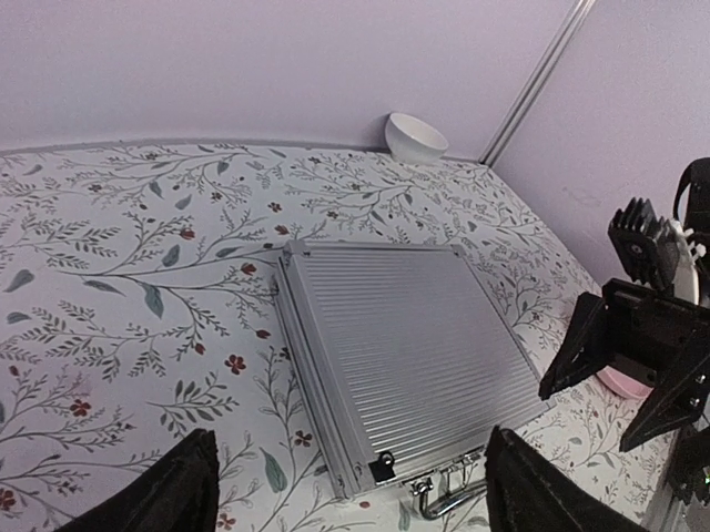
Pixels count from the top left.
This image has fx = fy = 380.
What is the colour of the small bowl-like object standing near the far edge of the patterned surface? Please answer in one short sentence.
The small bowl-like object is white.
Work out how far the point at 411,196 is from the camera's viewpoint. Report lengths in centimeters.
I'd estimate 58.6 centimeters.
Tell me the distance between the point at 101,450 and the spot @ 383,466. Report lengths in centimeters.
Around 18.7 centimeters, point to point.
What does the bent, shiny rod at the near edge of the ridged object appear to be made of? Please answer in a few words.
Shiny metal
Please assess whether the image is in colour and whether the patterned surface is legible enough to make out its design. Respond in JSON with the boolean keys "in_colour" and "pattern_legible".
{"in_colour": true, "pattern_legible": true}
